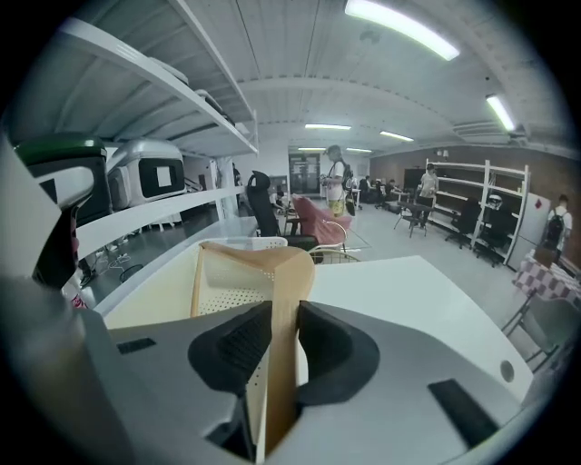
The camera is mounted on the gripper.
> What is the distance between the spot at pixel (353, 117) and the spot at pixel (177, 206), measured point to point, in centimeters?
448.7 cm.
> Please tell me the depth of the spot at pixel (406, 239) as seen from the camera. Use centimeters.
224.8 cm.
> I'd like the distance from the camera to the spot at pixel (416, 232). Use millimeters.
2499 mm.
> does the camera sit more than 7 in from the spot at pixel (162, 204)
Yes.
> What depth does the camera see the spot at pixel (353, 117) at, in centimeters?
282.0 cm.
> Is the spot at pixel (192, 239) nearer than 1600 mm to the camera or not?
Yes.
